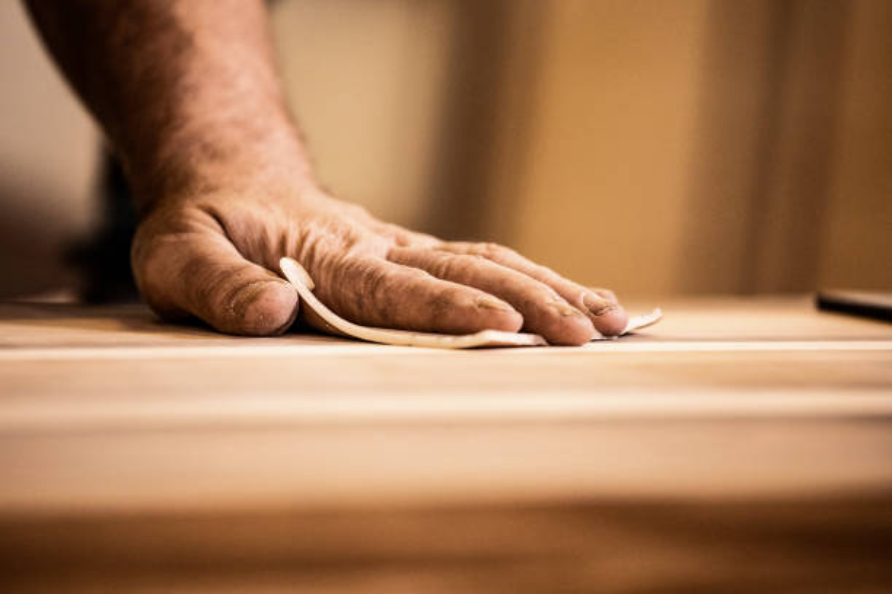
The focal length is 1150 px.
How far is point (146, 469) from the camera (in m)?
0.253
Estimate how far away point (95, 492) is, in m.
0.246
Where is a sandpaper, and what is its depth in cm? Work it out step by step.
Location: (410, 337)
Endpoints: (305, 310), (655, 322)
Apparent size = sqrt((655 - 305)**2 + (322 - 310)**2) = 350 px
Actual size ~ 12.5 cm
Depth = focal length * actual size / apparent size = 1150 * 12.5 / 350 = 41.1 cm
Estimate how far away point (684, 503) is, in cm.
25.4
